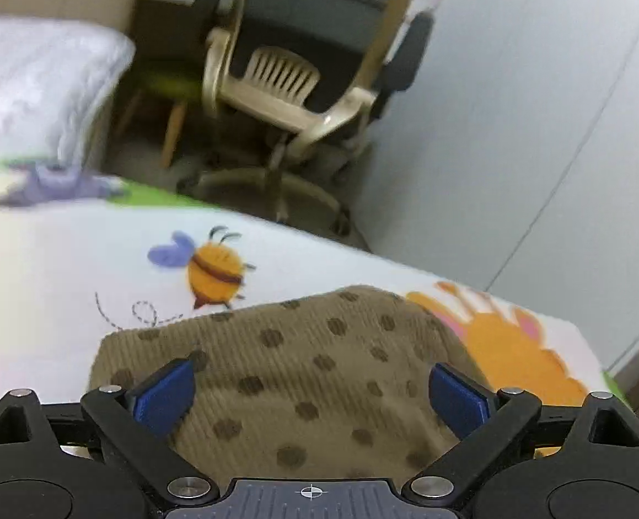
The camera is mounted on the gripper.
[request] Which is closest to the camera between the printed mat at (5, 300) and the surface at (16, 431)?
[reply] That's the surface at (16, 431).
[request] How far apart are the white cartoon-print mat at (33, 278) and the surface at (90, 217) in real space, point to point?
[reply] The distance is about 7.4 cm.
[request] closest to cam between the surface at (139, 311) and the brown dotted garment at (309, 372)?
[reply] The brown dotted garment at (309, 372) is in front.
